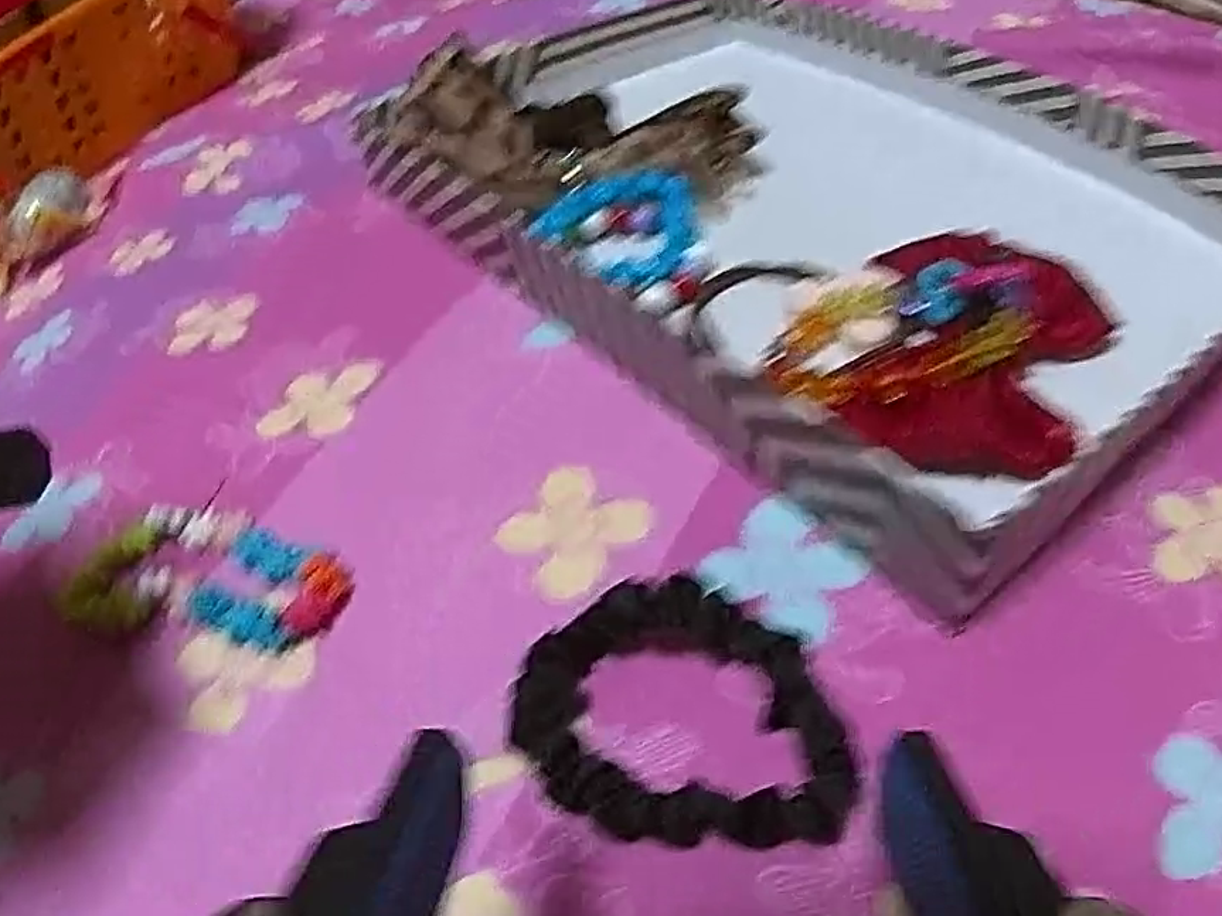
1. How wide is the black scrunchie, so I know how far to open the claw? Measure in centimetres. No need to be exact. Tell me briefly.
Roughly 7 centimeters.
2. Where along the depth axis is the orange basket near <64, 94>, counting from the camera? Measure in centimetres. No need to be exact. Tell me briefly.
About 43 centimeters from the camera.
